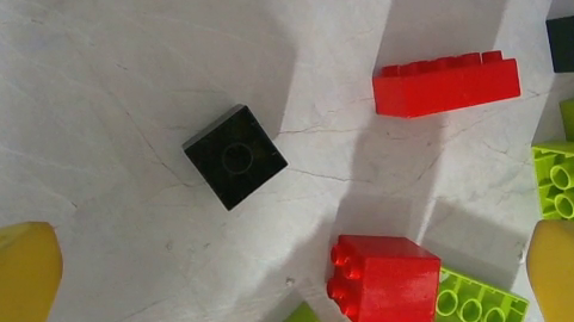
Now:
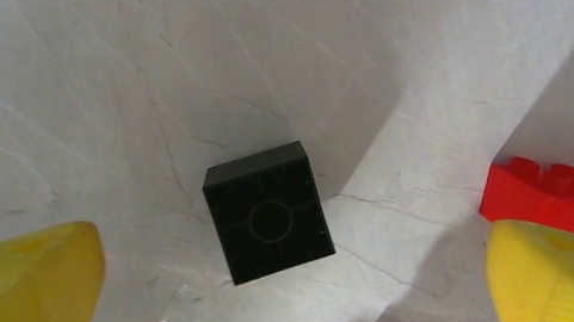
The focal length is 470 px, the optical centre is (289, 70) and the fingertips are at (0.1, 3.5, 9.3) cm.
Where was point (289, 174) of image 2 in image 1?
[239, 123]
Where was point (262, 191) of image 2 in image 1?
[225, 139]
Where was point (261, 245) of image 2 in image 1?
[236, 176]
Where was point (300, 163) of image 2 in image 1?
[243, 112]
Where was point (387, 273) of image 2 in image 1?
[331, 177]
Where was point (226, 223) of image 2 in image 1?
[208, 172]
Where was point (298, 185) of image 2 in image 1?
[248, 128]
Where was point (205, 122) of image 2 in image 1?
[169, 114]
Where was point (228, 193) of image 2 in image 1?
[204, 146]
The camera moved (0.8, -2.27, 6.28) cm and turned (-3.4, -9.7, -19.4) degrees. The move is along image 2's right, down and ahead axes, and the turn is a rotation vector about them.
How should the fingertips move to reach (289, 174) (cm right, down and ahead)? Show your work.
Match in image 1: (239, 123)
Lens distortion: small
Corrected for the turn = (239, 123) rotated by (3.4, 9.7, 19.4) degrees = (307, 89)
Parallax in y = 89 - 174 = -85 px
Pixels from centre = 89 - 70 = 19 px
Depth = (focal length * move down - pixels from centre * move ahead) / parallax = (470 * (-2.27) - 19 * 6.28) / (-85) = (-1066.9 - 119.32) / (-85) = -1186.22 / (-85) = 14.0 cm
Right of the camera = (x - centre x) * depth / focal length = (289 - 289) * 14.0 / 470 = 0.0 cm
Down from the camera = (y - centre y) * depth / focal length = (174 - 70) * 14.0 / 470 = 3.1 cm
Offset = (right, down, depth) - fingertips = (0.0, 3.1, 14.0) - (0.1, 3.5, 9.3) = (-0.1, -0.4, 4.7) cm
Is that point where the fingertips would close? no
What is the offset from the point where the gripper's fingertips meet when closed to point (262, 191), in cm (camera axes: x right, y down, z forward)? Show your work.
Match in image 1: (225, 139)
Lens distortion: small
Corrected for the turn = (225, 139) rotated by (3.4, 9.7, 19.4) degrees = (289, 99)
Parallax in y = 99 - 191 = -92 px
Pixels from centre = 99 - 70 = 29 px
Depth = (focal length * move down - pixels from centre * move ahead) / parallax = (470 * (-2.27) - 29 * 6.28) / (-92) = (-1066.9 - 182.12) / (-92) = -1249.02 / (-92) = 13.6 cm
Right of the camera = (x - centre x) * depth / focal length = (262 - 289) * 13.6 / 470 = -0.8 cm
Down from the camera = (y - centre y) * depth / focal length = (191 - 70) * 13.6 / 470 = 3.5 cm
Offset = (right, down, depth) - fingertips = (-0.8, 3.5, 13.6) - (0.1, 3.5, 9.3) = (-0.9, 0.0, 4.3) cm
Is that point where the fingertips would close? no
